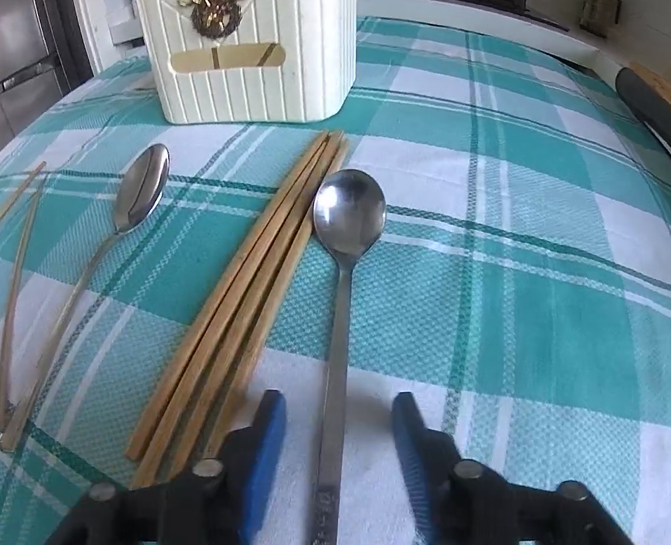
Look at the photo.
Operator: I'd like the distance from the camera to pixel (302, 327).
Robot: 14.5 cm
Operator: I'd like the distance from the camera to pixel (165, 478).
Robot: 10.2 cm
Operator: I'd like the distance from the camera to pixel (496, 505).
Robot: 5.8 cm
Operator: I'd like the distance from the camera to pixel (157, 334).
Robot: 14.3 cm
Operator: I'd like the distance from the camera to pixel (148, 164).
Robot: 19.3 cm
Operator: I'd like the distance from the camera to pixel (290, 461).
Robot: 11.1 cm
